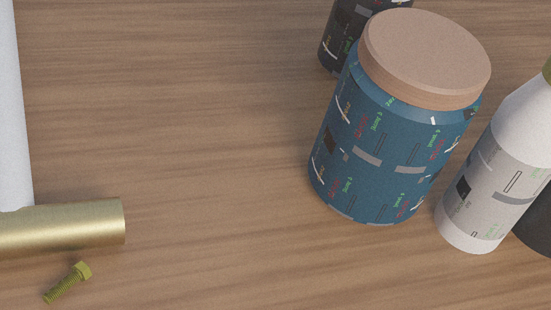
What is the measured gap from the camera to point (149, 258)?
1.196ft

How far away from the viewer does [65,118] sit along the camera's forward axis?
16.50 inches

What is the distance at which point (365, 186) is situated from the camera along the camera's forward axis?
0.38m

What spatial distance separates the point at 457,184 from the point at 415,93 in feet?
0.30

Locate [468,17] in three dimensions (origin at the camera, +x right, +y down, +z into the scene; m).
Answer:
(0.174, -0.124, 0.604)

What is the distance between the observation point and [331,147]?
389 millimetres

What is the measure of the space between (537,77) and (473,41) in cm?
4.1

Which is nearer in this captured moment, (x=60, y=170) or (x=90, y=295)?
(x=90, y=295)

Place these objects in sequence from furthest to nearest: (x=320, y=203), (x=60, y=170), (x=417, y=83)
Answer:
(x=320, y=203) > (x=60, y=170) > (x=417, y=83)

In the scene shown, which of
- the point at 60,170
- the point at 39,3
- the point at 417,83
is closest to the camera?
the point at 417,83

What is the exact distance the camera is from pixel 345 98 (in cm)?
36.6

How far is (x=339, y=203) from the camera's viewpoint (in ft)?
1.32

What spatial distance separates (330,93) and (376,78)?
14.9cm

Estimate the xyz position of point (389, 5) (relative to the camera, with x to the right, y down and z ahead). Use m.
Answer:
(0.076, -0.100, 0.448)

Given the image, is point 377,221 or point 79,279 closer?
point 79,279

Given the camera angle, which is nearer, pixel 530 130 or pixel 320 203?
pixel 530 130

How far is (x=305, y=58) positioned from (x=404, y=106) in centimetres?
18.2

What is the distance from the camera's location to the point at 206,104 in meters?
0.46

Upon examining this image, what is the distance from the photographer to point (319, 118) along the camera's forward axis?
1.543 ft

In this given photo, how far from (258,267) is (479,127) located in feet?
0.73

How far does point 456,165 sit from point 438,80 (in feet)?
0.48

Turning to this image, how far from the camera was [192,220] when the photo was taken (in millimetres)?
388

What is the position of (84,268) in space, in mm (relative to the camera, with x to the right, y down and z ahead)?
(-97, 58, 341)
